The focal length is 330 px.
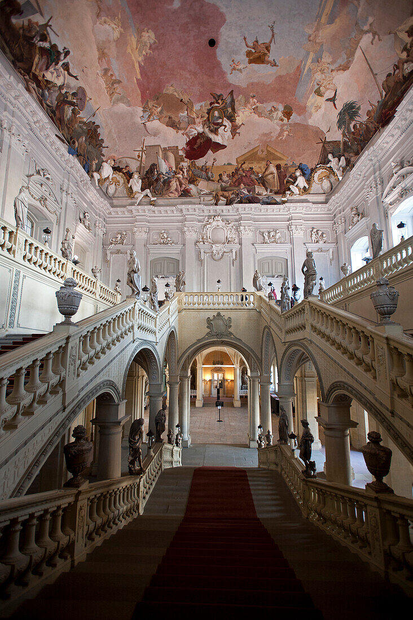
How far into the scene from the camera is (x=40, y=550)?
3.02m

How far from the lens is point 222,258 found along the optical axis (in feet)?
70.9

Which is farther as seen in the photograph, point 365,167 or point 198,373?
point 198,373

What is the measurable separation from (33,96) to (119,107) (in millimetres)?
7494

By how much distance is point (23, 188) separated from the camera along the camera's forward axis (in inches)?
493

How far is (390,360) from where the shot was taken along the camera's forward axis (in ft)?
15.6

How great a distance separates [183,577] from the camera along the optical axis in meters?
3.01

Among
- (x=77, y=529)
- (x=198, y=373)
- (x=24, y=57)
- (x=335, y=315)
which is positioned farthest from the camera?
(x=198, y=373)

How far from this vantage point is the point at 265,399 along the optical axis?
15266 mm

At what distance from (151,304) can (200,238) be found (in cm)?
1148

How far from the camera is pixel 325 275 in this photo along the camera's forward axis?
69.1ft

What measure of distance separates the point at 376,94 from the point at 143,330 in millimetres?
15745

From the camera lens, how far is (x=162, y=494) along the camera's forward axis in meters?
8.55

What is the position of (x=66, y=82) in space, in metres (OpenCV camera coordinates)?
(-6.45, -10.50, 15.01)

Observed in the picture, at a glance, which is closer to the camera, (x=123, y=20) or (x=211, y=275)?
(x=123, y=20)

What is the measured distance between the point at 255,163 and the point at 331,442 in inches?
772

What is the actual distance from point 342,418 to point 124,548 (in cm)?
488

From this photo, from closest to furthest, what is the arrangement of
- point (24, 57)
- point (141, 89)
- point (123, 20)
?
1. point (24, 57)
2. point (123, 20)
3. point (141, 89)

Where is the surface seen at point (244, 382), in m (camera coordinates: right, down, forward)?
(3.51, 6.68, 30.05)

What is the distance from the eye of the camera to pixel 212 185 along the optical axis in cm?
2200

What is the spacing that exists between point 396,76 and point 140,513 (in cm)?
1830

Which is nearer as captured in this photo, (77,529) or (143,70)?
(77,529)

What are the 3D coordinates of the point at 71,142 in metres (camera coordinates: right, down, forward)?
(-6.75, -8.40, 16.38)
